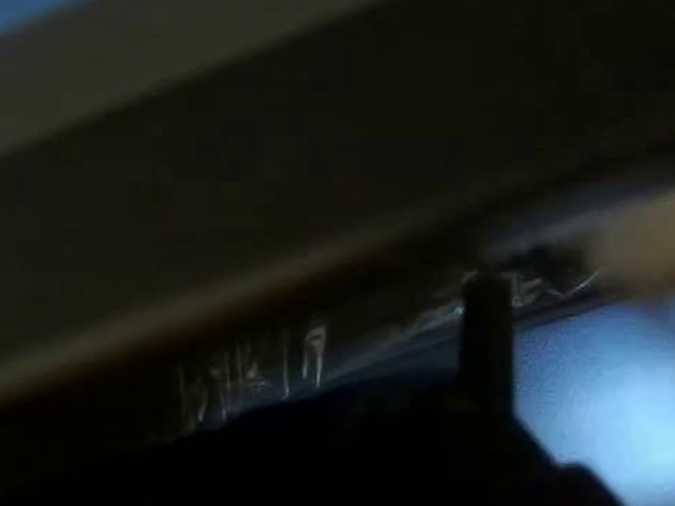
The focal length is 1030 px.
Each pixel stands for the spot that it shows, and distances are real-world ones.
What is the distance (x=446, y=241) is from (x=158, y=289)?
17 millimetres

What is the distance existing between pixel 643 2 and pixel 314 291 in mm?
25

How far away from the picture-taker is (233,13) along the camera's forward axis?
62mm

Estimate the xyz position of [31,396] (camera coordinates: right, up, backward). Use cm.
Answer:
(-1.9, -0.9, -7.0)

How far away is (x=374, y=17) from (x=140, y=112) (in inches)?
0.62

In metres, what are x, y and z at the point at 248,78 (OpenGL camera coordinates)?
(-0.005, 0.010, -0.062)

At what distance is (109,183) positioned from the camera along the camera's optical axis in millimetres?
64

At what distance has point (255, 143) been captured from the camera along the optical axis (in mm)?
61

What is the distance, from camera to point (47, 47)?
0.07 meters

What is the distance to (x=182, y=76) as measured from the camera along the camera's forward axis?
6.3 cm

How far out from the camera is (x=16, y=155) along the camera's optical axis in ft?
0.23

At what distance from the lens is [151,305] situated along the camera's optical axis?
63 millimetres

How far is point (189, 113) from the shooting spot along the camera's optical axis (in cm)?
6.3

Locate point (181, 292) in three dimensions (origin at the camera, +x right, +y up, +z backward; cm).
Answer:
(-0.9, -0.2, -6.3)

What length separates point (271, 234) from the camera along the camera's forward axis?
2.38 inches
